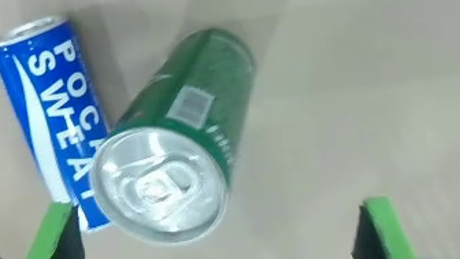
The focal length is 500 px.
Cropping away the half of the image without the blue can at column 54, row 115, which half would be kept, right or left?
Options: right | left
left
Would a stick that only spans the distance from the camera to the green can at column 173, row 139 be long enough to touch the blue can at column 54, row 115 from the camera?
Options: yes | no
no
Which way in the image should the green can at column 173, row 139 be dragged so it ends up nearer the blue can at column 54, row 115, left or right?
Options: left | right
left
Is the claim 'the green can at column 173, row 139 is nearer the camera than the blue can at column 54, row 115' true?
Options: yes | no
yes
